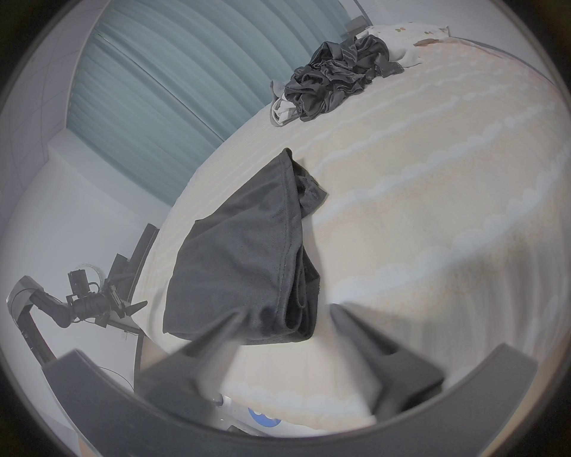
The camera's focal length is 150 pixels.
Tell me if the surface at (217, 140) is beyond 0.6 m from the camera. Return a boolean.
True
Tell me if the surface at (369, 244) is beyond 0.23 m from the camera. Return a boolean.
False
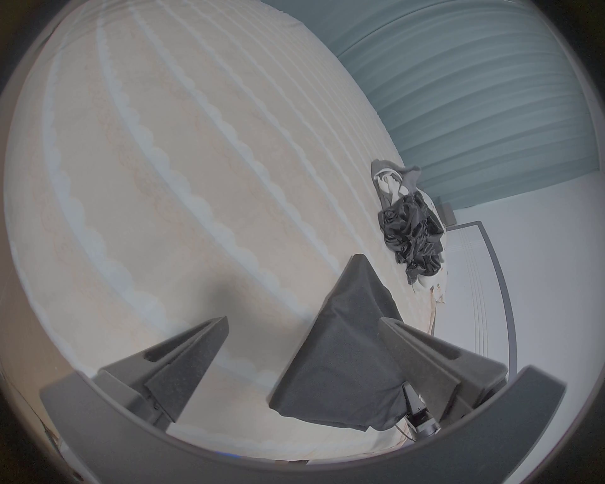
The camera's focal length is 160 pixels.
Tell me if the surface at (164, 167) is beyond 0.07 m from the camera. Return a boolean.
True
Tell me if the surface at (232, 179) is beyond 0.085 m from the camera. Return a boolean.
True
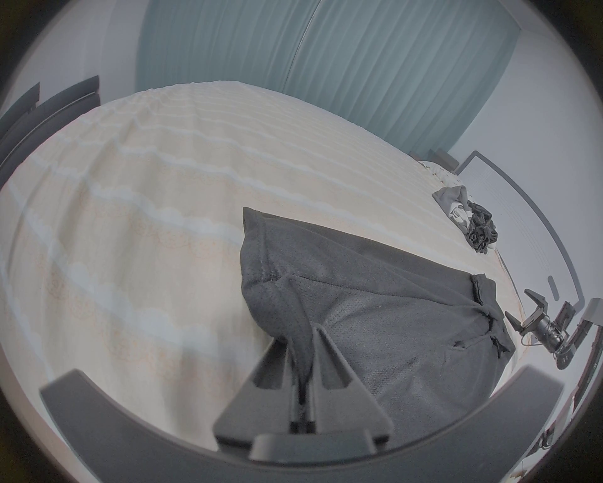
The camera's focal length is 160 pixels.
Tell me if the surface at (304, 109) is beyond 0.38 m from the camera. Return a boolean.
True
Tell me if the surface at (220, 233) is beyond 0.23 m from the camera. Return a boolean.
False
